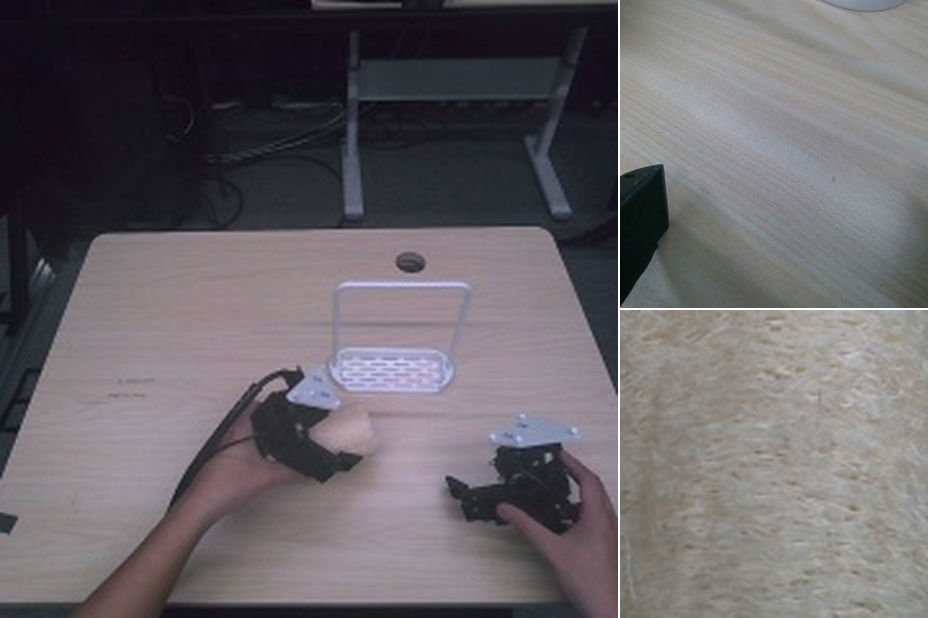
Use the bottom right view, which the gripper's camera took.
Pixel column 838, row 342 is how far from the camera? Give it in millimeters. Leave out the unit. 64
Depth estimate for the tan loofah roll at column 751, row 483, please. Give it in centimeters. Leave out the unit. 5.6
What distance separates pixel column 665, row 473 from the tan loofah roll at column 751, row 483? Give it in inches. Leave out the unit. 0.3
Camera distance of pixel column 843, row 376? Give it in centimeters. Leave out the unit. 6.3
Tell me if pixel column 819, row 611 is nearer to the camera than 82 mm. yes
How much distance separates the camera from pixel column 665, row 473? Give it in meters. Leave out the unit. 0.056
